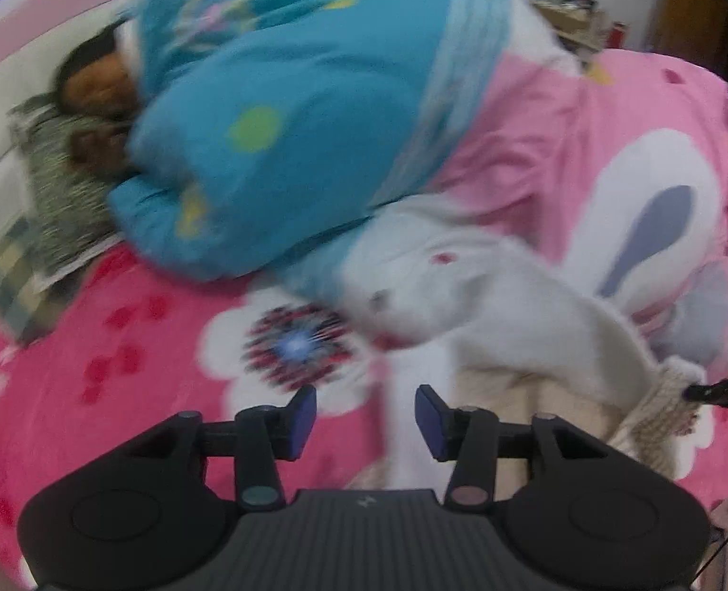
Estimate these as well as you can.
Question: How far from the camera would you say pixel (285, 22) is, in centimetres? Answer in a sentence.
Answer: The distance between the lens and pixel (285, 22) is 38.5 centimetres.

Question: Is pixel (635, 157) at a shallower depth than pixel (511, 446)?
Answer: No.

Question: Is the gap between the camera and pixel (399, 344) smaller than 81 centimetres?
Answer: Yes.

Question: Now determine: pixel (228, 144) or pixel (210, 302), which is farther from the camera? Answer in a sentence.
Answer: In terms of distance to the camera, between pixel (228, 144) and pixel (210, 302) the larger belongs to pixel (210, 302).

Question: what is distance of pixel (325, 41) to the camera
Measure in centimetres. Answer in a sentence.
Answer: The z-distance from the camera to pixel (325, 41) is 33.9 centimetres.

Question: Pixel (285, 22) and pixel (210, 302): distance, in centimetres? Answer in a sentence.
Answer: The actual distance between pixel (285, 22) and pixel (210, 302) is close to 42.9 centimetres.

